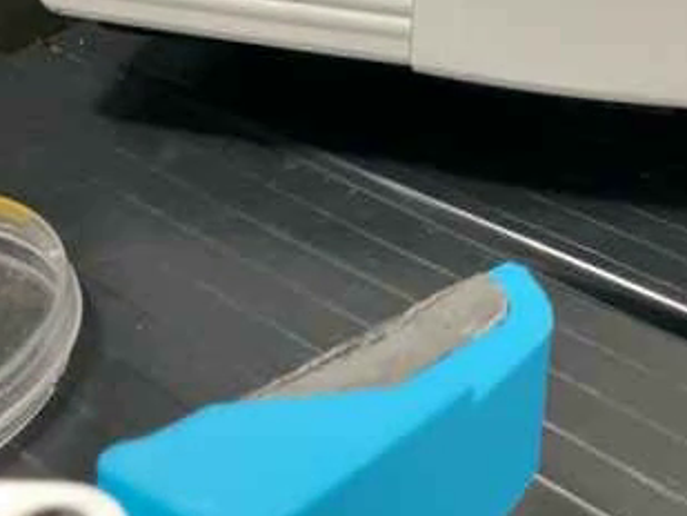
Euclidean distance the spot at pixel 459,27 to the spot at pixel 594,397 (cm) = 11
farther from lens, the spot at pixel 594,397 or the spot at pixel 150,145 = spot at pixel 150,145
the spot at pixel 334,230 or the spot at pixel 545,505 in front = spot at pixel 545,505
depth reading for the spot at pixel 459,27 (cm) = 27
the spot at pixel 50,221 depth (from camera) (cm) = 29
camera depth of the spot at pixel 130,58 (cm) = 37
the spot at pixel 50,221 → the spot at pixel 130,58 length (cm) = 10
